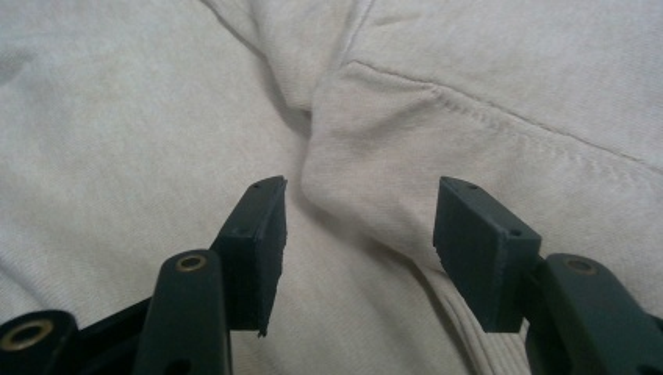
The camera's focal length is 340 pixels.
| nearest pick (the point at (83,155), the point at (435,269)) | The point at (435,269). |
| depth reading for the point at (91,194) | 16.4 cm. |
| lens-to-point at (338,224) distance | 15.1 cm. |
| lens-to-point at (24,213) distance | 16.2 cm. |
| the point at (455,253) ↔ the point at (435,269) distance | 4.5 cm. |
| the point at (455,253) distance from lens | 8.7 cm. |
| the point at (491,207) depth (from camera) | 8.1 cm. |
